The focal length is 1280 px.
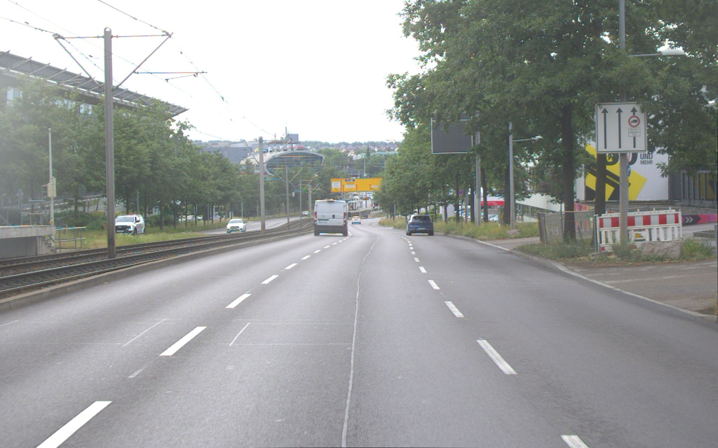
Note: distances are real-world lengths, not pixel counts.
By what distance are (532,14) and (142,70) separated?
44.6 feet

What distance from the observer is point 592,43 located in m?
36.3

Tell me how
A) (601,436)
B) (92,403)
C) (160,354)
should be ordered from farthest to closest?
(160,354) > (92,403) > (601,436)

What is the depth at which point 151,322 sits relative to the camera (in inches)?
633

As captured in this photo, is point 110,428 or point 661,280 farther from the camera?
point 661,280

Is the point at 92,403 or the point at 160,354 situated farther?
the point at 160,354

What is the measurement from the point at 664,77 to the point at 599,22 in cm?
886

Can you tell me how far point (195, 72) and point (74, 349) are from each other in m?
29.0

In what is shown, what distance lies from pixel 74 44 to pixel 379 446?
35397 millimetres

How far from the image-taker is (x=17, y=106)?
7834 centimetres

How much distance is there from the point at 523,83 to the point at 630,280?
8.73 m

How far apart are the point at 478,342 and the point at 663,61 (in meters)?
19.7

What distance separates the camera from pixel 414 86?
211 ft

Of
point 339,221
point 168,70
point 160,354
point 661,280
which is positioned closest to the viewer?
point 160,354

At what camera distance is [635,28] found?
3443cm

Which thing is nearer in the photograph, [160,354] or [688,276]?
[160,354]

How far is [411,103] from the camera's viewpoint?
65.7 m

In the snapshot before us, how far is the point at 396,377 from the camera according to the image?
11.2 m

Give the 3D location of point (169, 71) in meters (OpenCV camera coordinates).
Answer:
(-6.04, -4.76, 41.47)

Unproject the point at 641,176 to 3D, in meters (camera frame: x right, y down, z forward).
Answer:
(16.59, -2.51, 74.65)

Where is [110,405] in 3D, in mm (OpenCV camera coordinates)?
(-1845, 1388, 9599)

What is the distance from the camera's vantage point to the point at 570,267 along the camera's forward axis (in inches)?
1219

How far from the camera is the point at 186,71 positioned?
136 ft
